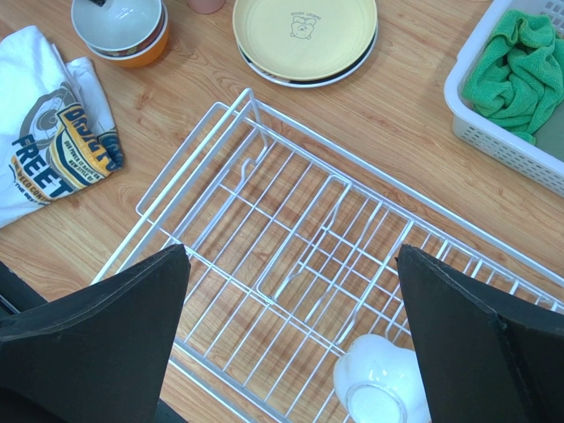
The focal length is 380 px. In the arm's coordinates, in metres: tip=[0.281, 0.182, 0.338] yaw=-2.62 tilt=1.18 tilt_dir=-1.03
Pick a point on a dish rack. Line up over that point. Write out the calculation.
Dish rack: at (291, 219)
Spot straight below the gripper: (304, 302)
Gap right in the picture ≈ -0.015 m
Gap up in the picture ≈ 0.104 m
Picture right, in the arm's axes = (cos(yaw), sin(yaw)) = (cos(-2.62), sin(-2.62)) = (-0.867, -0.498)
Picture up, in the arm's axes = (-sin(yaw), cos(yaw)) = (0.498, -0.867)
Move = gap right * picture right + gap up * picture up = -0.015 * (-0.867, -0.498) + 0.104 * (0.498, -0.867) = (0.065, -0.083) m
Goal = tip + move = (0.281, 0.182) + (0.065, -0.083) = (0.346, 0.099) m
Distance to move = sqrt(0.065^2 + (-0.083)^2) = 0.105 m
Lined up before moving (within 0.02 m)? 0.105 >= 0.02, so no
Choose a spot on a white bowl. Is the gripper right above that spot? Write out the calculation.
White bowl: at (378, 382)
Spot straight below the gripper: (304, 302)
Gap right in the picture ≈ 0.065 m
Gap up in the picture ≈ -0.074 m
Picture right, in the arm's axes = (cos(yaw), sin(yaw)) = (cos(-2.62), sin(-2.62)) = (-0.867, -0.498)
Picture up, in the arm's axes = (-sin(yaw), cos(yaw)) = (0.498, -0.867)
Move = gap right * picture right + gap up * picture up = 0.065 * (-0.867, -0.498) + (-0.074) * (0.498, -0.867) = (-0.093, 0.032) m
Goal = tip + move = (0.281, 0.182) + (-0.093, 0.032) = (0.188, 0.214) m
Distance to move = sqrt((-0.093)^2 + 0.032^2) = 0.098 m
Lined up (within 0.02 m)? 0.098 >= 0.02, so no
